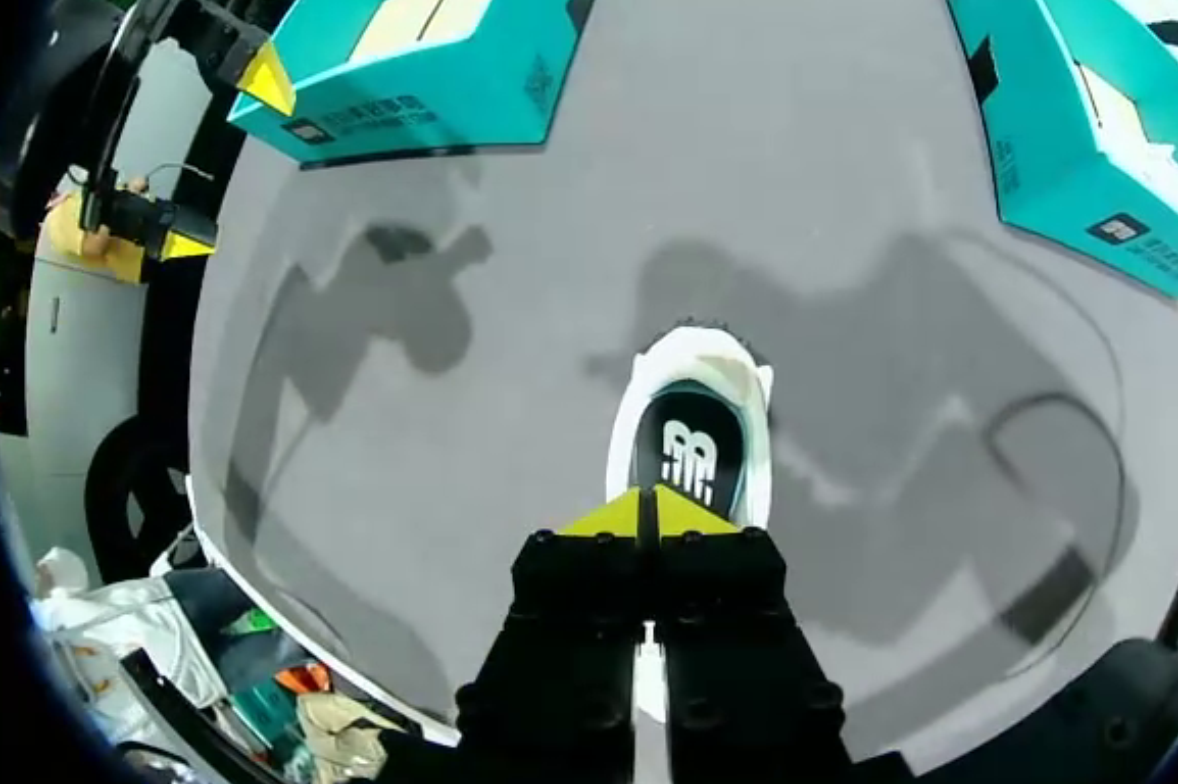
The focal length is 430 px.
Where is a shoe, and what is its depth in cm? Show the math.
Location: (691, 433)
Edge pixels: (622, 405), (768, 434)
Apparent size = sqrt((768 - 622)**2 + (434 - 405)**2) = 149 px
Physical size ~ 7.4 cm
Depth = focal length * physical size / apparent size = 430 * 7.4 / 149 = 21.4 cm
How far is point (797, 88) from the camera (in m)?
0.309
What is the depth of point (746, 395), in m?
0.196
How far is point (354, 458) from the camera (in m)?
0.333
